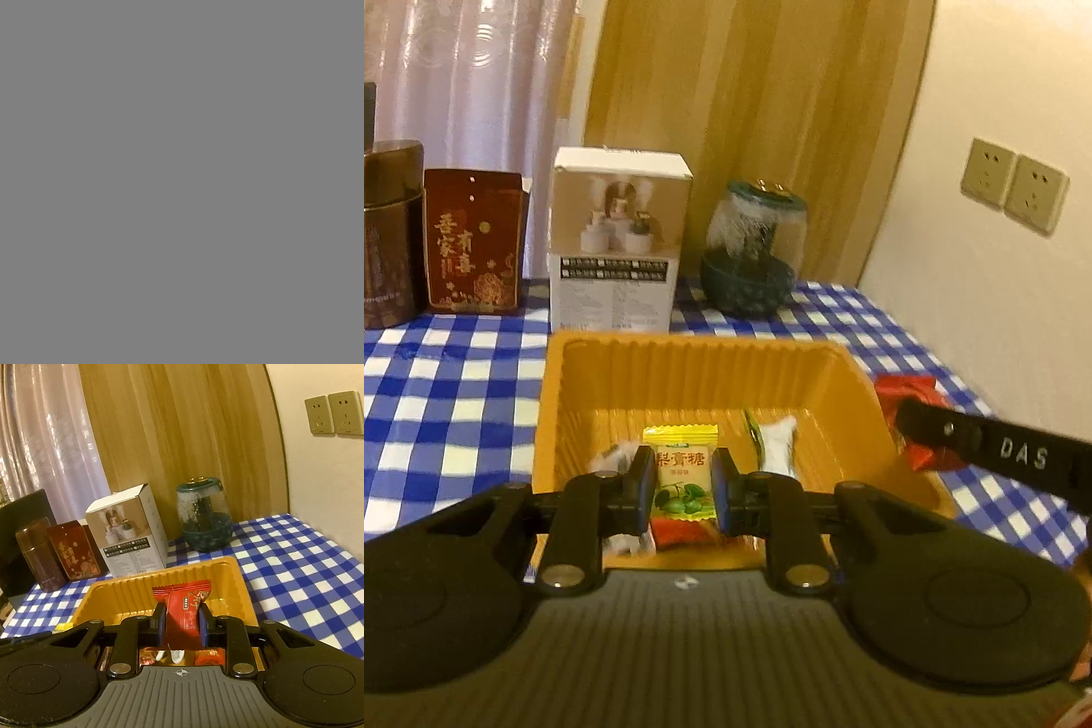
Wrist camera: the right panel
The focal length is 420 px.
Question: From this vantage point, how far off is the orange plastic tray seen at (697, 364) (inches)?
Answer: 14.3 inches

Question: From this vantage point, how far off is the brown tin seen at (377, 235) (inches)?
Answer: 11.5 inches

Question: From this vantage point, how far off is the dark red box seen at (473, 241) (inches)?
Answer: 14.2 inches

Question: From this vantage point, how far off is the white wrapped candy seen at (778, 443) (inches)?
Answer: 13.2 inches

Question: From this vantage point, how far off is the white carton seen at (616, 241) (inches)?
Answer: 15.3 inches

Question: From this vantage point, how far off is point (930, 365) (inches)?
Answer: 22.5 inches

